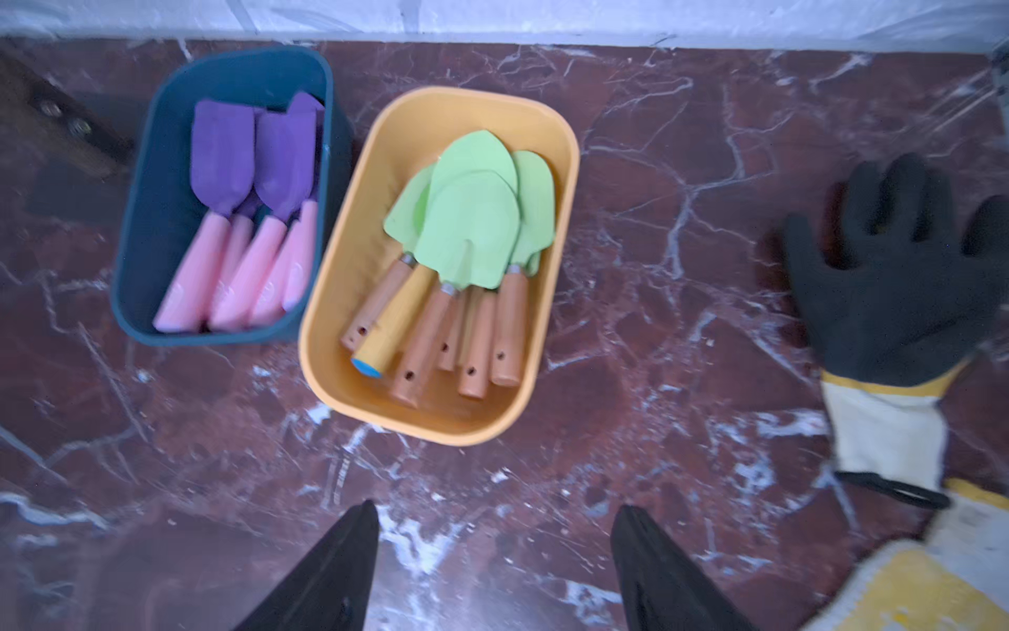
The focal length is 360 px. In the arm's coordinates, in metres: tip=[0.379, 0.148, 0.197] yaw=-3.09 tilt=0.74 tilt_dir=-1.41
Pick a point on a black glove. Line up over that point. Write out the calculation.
Black glove: pixel (898, 314)
Where the gripper would land: (519, 457)
Gap right in the image ≈ 0.275 m
Gap up in the image ≈ 0.098 m
Image right, in the arm's axes = (cos(yaw), sin(yaw)) = (cos(-3.09), sin(-3.09)) = (-0.999, -0.052)
Image up, in the arm's axes = (-sin(yaw), cos(yaw)) = (0.052, -0.999)
Move = gap right × image right + gap up × image up = 0.275 × (-0.999, -0.052) + 0.098 × (0.052, -0.999) = (-0.270, -0.112) m
Target = tip + move = (0.379, 0.148) + (-0.270, -0.112) = (0.109, 0.036) m
Distance to move = √((-0.270)² + (-0.112)²) = 0.292 m
Lined up to begin with (within 0.02 m)? 0.292 ≥ 0.02, so no
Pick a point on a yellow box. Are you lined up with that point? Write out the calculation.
Yellow box: pixel (432, 114)
Where the gripper would land: (519, 457)
Gap right in the image ≈ -0.070 m
Gap up in the image ≈ 0.260 m
Image right, in the arm's axes = (cos(yaw), sin(yaw)) = (cos(-3.09), sin(-3.09)) = (-0.999, -0.052)
Image up, in the arm's axes = (-sin(yaw), cos(yaw)) = (0.052, -0.999)
Move = gap right × image right + gap up × image up = -0.070 × (-0.999, -0.052) + 0.260 × (0.052, -0.999) = (0.083, -0.256) m
Target = tip + move = (0.379, 0.148) + (0.083, -0.256) = (0.462, -0.108) m
Distance to move = √(0.083² + (-0.256)²) = 0.269 m
Lined up (within 0.02 m)? 0.269 ≥ 0.02, so no
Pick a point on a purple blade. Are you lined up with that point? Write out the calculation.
Purple blade: pixel (222, 159)
Where the gripper would land: (519, 457)
Gap right in the image ≈ -0.277 m
Gap up in the image ≈ 0.246 m
Image right, in the arm's axes = (cos(yaw), sin(yaw)) = (cos(-3.09), sin(-3.09)) = (-0.999, -0.052)
Image up, in the arm's axes = (-sin(yaw), cos(yaw)) = (0.052, -0.999)
Move = gap right × image right + gap up × image up = -0.277 × (-0.999, -0.052) + 0.246 × (0.052, -0.999) = (0.290, -0.231) m
Target = tip + move = (0.379, 0.148) + (0.290, -0.231) = (0.669, -0.083) m
Distance to move = √(0.290² + (-0.231)²) = 0.371 m
Lined up (within 0.02 m)? 0.371 ≥ 0.02, so no
